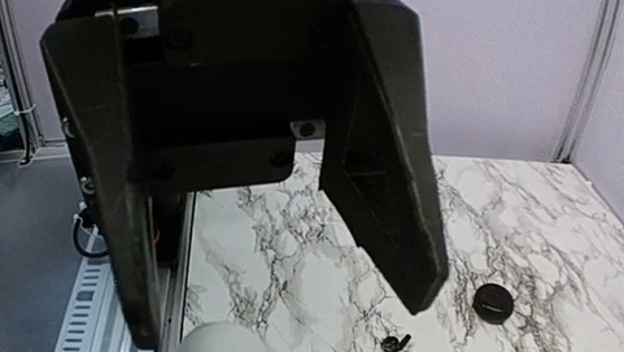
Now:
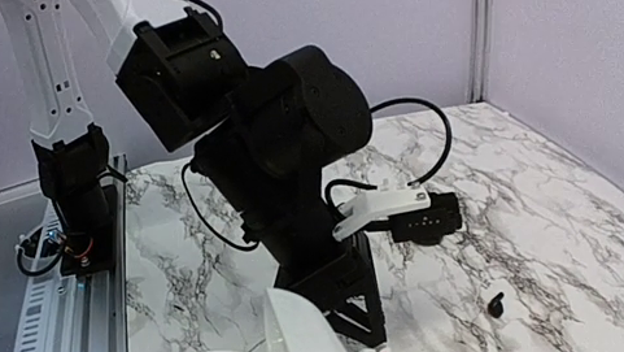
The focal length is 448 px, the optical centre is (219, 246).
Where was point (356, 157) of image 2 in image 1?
[439, 199]
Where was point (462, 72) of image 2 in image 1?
[557, 126]
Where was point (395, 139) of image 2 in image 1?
[479, 187]
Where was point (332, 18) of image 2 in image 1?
[446, 43]
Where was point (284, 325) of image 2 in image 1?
moved
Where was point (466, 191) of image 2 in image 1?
[538, 269]
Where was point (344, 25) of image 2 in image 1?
[456, 52]
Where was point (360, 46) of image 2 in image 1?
[466, 77]
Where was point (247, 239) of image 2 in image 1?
moved
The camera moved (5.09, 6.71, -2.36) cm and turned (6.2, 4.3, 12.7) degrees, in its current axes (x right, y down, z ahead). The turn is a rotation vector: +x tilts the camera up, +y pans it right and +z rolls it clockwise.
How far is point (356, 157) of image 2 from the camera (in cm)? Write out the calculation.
Same point in image 1: (439, 199)
Lens distortion: too large to triangulate
Depth by eye: about 63.6 cm
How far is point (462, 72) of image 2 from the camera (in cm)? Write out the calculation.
Same point in image 1: (557, 126)
Lens distortion: too large to triangulate
Depth by eye: about 79.3 cm
